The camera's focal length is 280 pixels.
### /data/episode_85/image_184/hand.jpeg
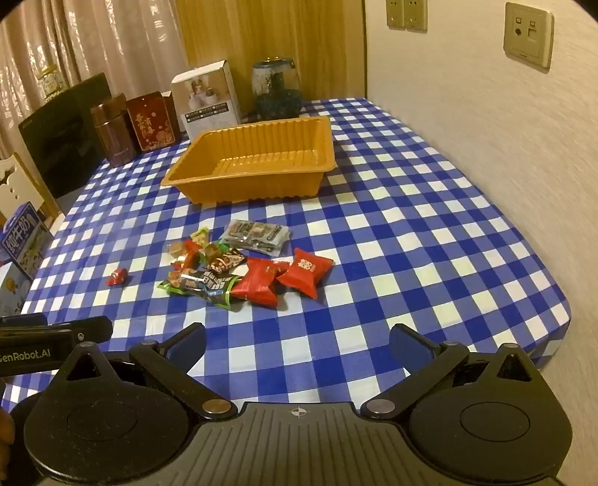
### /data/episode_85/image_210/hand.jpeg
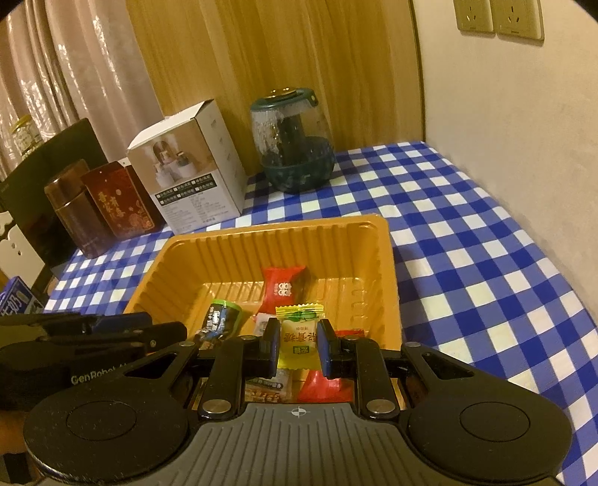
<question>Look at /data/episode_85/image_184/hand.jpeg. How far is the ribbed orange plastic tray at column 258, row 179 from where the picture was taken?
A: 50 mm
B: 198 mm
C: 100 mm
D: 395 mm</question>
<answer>D</answer>
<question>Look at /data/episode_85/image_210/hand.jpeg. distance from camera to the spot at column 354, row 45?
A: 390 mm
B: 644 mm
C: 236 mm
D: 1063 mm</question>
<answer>A</answer>
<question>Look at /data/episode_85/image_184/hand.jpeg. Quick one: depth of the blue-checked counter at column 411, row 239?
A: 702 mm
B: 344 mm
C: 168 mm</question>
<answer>B</answer>
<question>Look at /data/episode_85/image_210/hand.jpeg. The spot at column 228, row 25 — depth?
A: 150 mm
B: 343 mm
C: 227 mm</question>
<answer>B</answer>
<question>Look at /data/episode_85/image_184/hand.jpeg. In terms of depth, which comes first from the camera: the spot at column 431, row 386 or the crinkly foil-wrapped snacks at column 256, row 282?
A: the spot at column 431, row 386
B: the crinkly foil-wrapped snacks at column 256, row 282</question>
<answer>A</answer>
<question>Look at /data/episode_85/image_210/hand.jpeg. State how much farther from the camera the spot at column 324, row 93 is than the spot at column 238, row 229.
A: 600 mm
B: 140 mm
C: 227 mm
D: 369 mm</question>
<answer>B</answer>
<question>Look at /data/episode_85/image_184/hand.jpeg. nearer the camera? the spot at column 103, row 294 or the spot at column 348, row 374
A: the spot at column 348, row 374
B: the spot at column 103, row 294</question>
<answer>A</answer>
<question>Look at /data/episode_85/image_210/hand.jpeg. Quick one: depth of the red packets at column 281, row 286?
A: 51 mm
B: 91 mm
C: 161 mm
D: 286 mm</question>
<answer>D</answer>
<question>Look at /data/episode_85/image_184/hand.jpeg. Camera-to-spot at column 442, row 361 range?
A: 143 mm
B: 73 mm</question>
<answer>B</answer>
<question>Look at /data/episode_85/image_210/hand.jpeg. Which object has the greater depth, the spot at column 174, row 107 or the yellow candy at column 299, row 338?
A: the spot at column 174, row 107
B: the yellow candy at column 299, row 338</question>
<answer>A</answer>
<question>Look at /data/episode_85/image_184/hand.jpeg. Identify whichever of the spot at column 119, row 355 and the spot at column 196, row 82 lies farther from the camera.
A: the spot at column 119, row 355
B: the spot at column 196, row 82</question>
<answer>B</answer>
